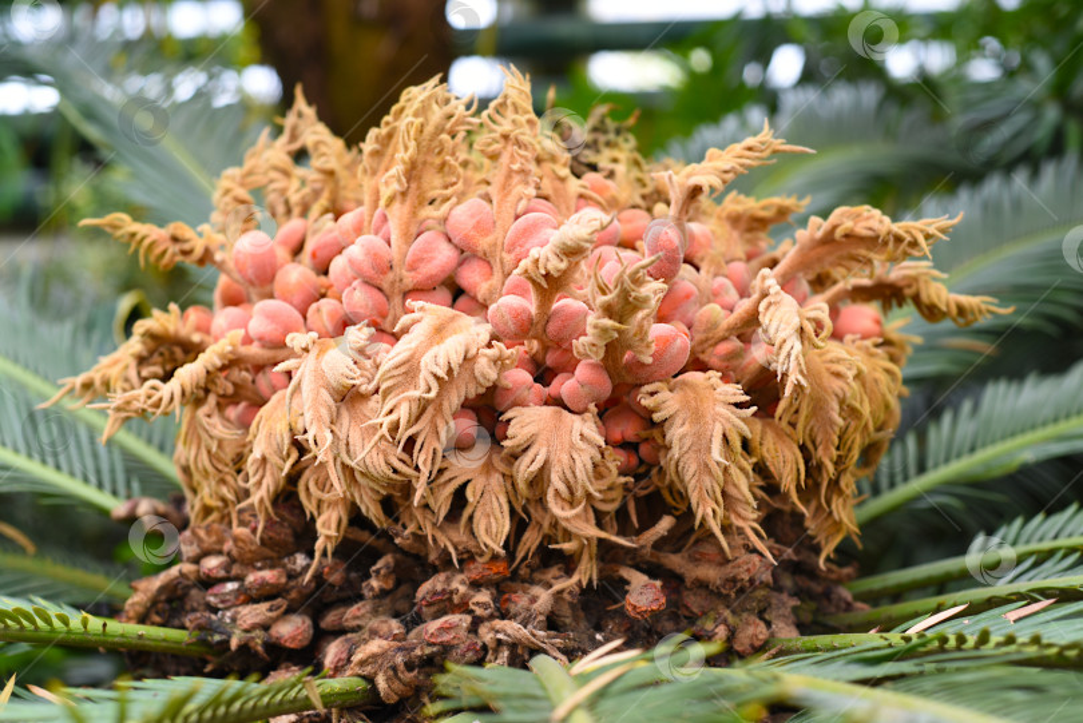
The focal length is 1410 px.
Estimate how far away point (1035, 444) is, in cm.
83.4
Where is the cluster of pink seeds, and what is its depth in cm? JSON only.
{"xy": [463, 275], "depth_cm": 66.5}
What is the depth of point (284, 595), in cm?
68.1
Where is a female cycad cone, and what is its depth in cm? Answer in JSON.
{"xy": [518, 386], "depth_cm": 63.2}
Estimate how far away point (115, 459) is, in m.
0.853
